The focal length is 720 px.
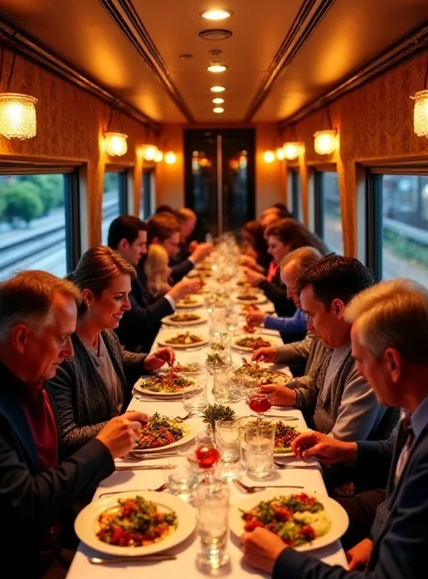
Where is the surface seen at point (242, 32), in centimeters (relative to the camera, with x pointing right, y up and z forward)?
(16, 143, 403)

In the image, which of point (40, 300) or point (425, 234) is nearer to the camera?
point (40, 300)

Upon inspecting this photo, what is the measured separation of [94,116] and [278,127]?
5.88 metres

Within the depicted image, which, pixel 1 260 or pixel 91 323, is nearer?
pixel 91 323

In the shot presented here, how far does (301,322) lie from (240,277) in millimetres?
2932

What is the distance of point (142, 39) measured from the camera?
4142 millimetres

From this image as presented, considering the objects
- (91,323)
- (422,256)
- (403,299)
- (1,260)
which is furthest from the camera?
(422,256)

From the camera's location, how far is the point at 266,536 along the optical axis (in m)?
1.82

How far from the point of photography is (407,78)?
14.2ft

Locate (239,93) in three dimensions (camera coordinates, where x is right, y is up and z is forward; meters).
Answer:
(0.25, 1.94, 7.18)

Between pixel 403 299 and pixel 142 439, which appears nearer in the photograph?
pixel 403 299

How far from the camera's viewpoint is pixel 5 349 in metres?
2.04

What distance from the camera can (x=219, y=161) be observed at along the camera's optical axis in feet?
39.8

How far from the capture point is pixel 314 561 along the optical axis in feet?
5.71

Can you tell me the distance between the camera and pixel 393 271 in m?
6.03

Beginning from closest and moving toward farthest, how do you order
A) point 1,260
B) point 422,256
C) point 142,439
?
point 142,439, point 1,260, point 422,256

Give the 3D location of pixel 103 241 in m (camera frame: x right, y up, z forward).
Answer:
(-1.15, 0.49, 7.52)

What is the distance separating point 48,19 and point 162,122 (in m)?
7.61

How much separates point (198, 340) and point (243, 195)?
26.6ft

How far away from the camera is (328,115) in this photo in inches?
281

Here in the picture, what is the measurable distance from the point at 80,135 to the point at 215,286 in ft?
6.60

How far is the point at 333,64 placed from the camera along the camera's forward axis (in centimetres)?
513

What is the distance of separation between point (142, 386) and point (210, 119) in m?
7.81
